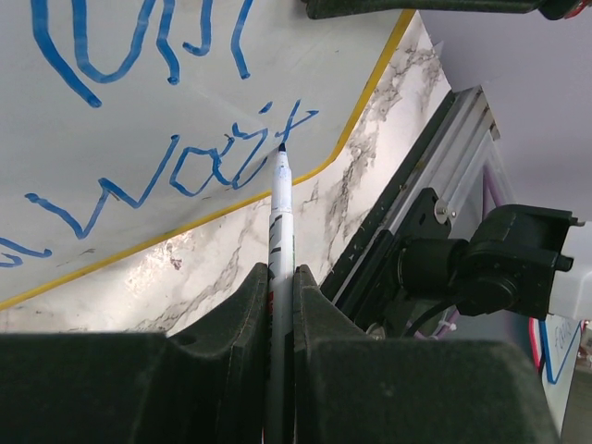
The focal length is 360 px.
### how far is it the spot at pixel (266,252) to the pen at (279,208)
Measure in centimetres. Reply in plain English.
Somewhere around 14.2 centimetres.

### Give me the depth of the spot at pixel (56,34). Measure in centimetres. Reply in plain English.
About 7.1 centimetres from the camera.

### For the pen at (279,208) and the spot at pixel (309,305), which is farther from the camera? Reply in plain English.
The pen at (279,208) is more distant.

